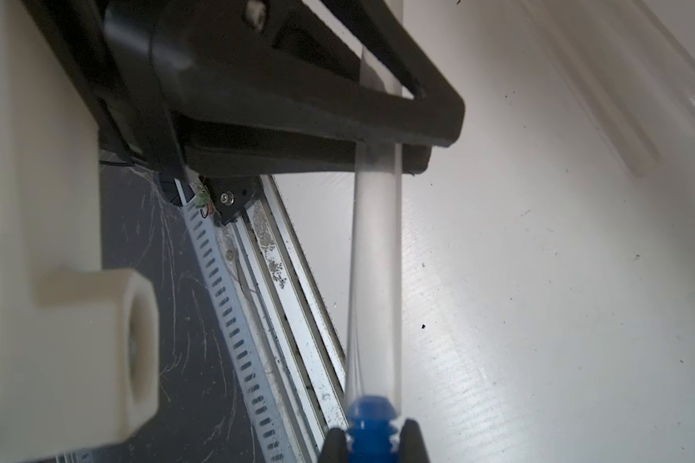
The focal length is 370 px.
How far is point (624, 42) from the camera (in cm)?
21.7
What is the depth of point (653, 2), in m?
0.21
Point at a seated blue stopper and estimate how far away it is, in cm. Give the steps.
Pixel: (373, 453)
Endpoints: (349, 451), (396, 450)
Size in the image = sqrt((396 - 349)^2 + (451 - 450)^2) = 47 px
Actual size: about 1.1 cm
Depth = focal length * actual size / size in the image = 370 * 1.1 / 47 = 8.7 cm
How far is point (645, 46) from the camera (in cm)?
21.2
